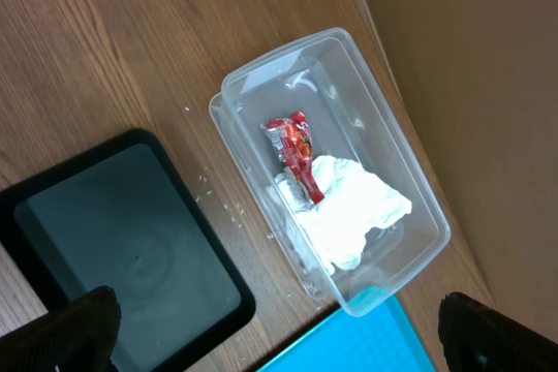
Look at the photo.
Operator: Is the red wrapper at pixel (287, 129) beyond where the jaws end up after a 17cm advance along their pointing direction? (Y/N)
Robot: Y
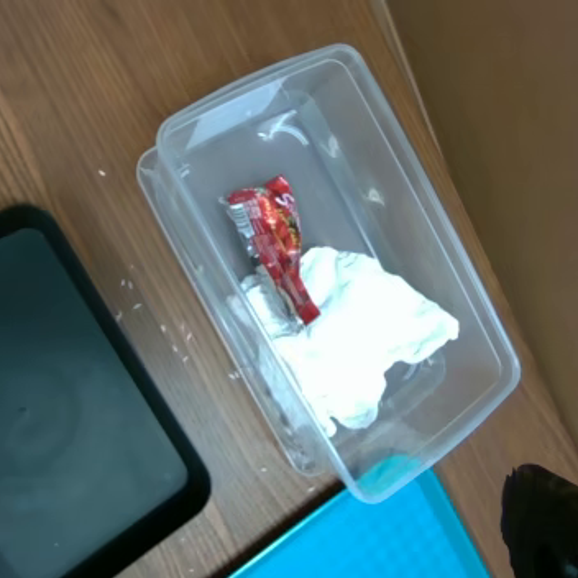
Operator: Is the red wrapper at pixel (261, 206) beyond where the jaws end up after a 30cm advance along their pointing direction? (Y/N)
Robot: Y
